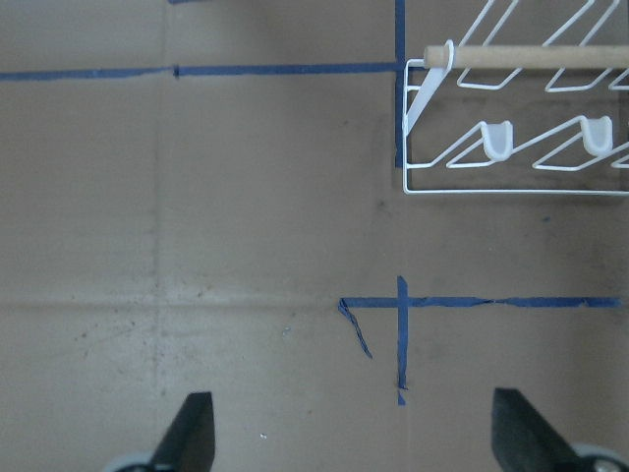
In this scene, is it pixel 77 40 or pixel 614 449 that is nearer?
pixel 614 449

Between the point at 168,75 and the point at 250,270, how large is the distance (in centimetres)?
22.3

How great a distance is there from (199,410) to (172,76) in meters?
0.428

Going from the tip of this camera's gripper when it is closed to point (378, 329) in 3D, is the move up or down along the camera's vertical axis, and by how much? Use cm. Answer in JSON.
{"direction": "down", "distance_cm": 3.7}

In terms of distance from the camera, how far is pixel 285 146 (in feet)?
1.550

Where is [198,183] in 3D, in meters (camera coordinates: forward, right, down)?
(0.475, -0.123, -0.055)

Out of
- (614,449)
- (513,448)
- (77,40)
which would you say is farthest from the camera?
(77,40)

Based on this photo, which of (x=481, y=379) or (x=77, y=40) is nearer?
(x=481, y=379)

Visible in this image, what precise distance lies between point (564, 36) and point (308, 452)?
0.496 metres

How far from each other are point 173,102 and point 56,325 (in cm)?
26.4

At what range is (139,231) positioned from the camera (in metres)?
0.476

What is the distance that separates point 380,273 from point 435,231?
70 millimetres

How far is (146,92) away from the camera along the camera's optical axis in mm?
481

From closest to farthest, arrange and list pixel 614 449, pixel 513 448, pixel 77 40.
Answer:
pixel 513 448, pixel 614 449, pixel 77 40

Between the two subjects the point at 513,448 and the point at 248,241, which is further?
the point at 248,241

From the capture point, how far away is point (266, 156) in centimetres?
47.3

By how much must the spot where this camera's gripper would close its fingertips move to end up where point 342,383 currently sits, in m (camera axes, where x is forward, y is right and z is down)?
(0.302, 0.014, 0.092)

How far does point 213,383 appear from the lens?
1.536 ft

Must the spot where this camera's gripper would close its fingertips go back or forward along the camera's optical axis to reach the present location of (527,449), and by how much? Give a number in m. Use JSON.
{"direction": "back", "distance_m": 0.038}

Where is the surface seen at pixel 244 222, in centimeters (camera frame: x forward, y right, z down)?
(47.2, -7.5, -1.4)

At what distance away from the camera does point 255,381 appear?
0.466 meters

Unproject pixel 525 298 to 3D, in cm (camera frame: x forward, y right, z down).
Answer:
(45.6, 20.8, 6.2)

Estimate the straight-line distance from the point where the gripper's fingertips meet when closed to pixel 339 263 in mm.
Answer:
308

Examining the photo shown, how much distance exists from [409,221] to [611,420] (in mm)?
279

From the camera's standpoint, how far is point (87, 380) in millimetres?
474

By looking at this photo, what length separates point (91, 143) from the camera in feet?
1.581

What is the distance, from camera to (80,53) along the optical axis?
0.486 m
